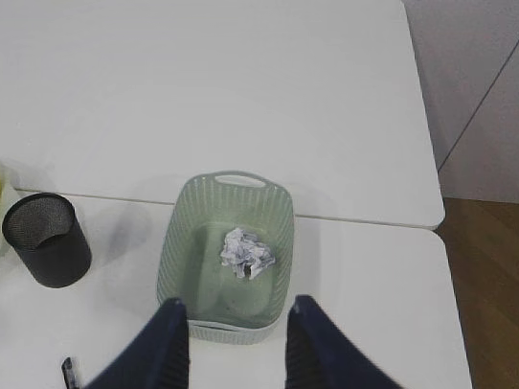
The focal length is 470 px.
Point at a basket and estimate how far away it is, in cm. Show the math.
Location: (181, 240)
Edge pixels: (213, 340), (240, 172)
Size in pixels = √((240 − 213)² + (340 − 172)²) = 170 px
Physical size ≈ 22.2 cm
Distance from the camera = focal length × physical size ÷ size in pixels = 470 × 22.2 ÷ 170 = 61.4 cm
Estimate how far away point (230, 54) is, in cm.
91.0
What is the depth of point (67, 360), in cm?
56.7
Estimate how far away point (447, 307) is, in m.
0.632
